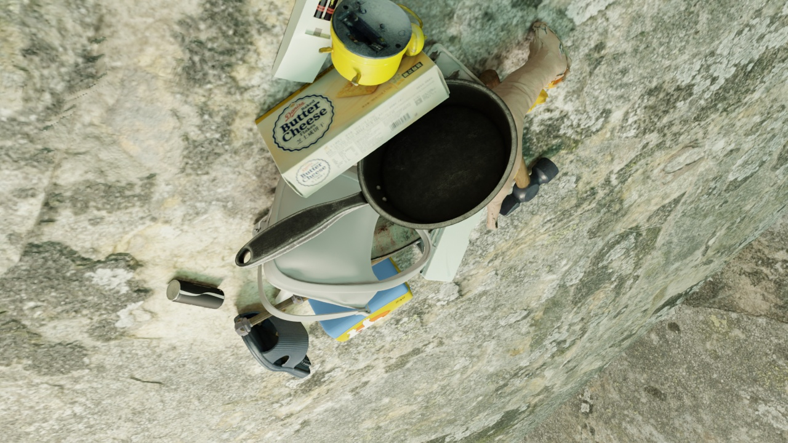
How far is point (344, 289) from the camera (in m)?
0.849
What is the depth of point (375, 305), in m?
0.962
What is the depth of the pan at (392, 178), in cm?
65.2
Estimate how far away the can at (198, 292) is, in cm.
82.1
